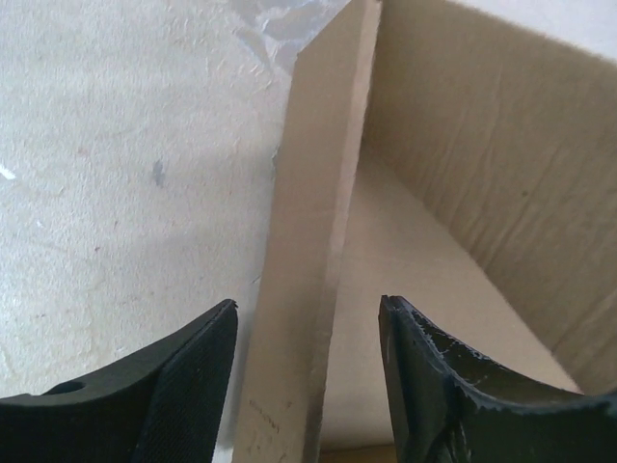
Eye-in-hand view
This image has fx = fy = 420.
**Measure pixel [119, 327] to pixel [289, 383], straight line.
A. 78 millimetres B. 20 millimetres C. 39 millimetres**
A

**How far away from the viewer does pixel [501, 313] sit?
A. 63 millimetres B. 32 millimetres C. 126 millimetres D. 251 millimetres**
D

**Is pixel [162, 50] or is pixel [221, 363] the farther one from the camera?
A. pixel [221, 363] B. pixel [162, 50]**
B

**Tell me how far into the scene pixel [254, 410] sits, measured from the camera.
A. 114 millimetres B. 167 millimetres C. 355 millimetres D. 243 millimetres**
B

**What distance separates pixel [289, 383] from the camera?
A. 138 millimetres B. 65 millimetres C. 292 millimetres**
A

**What's the distance from my viewpoint to pixel [190, 313]?
A. 183 millimetres B. 322 millimetres**
A

